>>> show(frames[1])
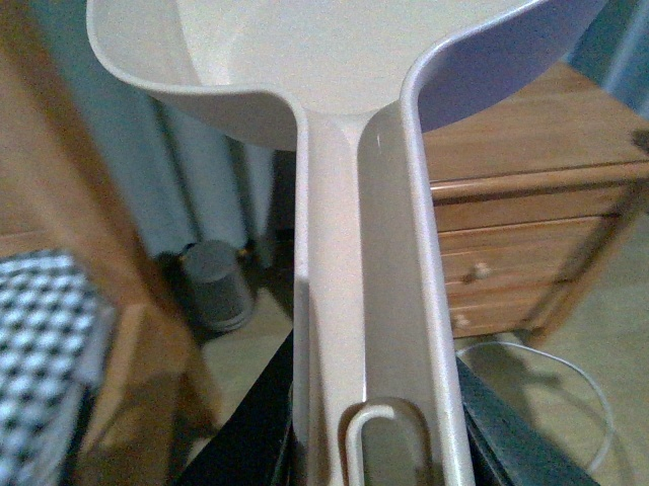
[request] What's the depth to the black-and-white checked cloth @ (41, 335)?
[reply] 37.8 cm
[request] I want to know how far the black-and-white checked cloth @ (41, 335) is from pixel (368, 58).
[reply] 38.7 cm
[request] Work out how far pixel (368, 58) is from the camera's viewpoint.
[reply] 18.0 cm
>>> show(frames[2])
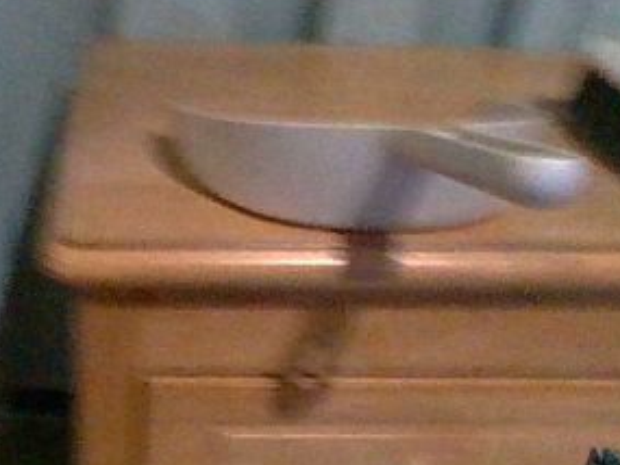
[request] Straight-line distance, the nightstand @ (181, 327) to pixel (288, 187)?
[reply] 9.9 cm
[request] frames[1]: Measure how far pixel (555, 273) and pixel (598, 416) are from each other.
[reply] 30.7 cm
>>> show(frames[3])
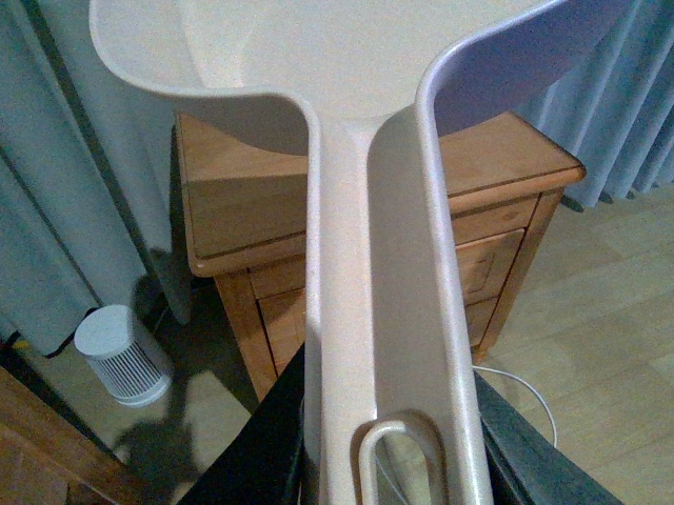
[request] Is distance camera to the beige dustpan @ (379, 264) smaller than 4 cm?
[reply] Nope
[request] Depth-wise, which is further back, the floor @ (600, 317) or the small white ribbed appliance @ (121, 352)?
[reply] The floor
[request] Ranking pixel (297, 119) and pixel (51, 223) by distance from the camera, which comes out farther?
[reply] Pixel (51, 223)
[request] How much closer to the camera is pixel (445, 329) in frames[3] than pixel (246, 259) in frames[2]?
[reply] 38.8 cm
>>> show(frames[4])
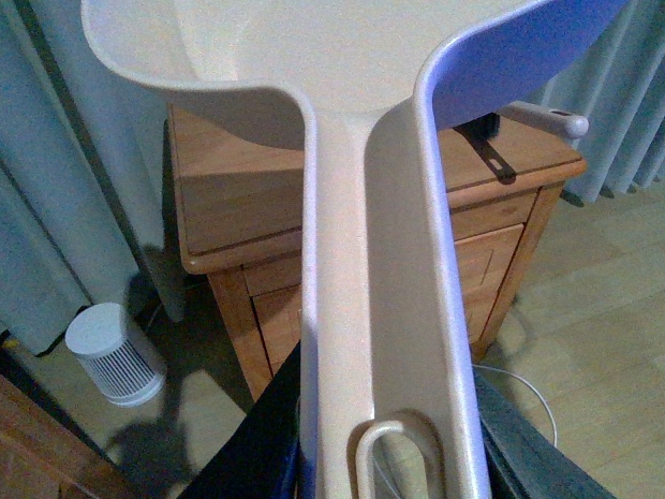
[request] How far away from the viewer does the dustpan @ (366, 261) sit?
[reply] 10.3 cm
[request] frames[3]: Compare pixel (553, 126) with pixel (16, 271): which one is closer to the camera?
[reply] Pixel (16, 271)
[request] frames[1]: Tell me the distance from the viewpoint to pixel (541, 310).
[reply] 78.4 cm
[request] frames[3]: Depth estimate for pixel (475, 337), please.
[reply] 76.8 cm
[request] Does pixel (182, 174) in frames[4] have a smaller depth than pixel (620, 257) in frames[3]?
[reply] Yep
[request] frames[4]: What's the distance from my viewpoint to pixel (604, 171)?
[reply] 111.5 cm
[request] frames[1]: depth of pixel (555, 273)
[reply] 69.3 cm
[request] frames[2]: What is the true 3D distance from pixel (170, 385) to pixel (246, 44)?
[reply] 37.6 cm
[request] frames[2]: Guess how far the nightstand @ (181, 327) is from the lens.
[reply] 48.6 cm
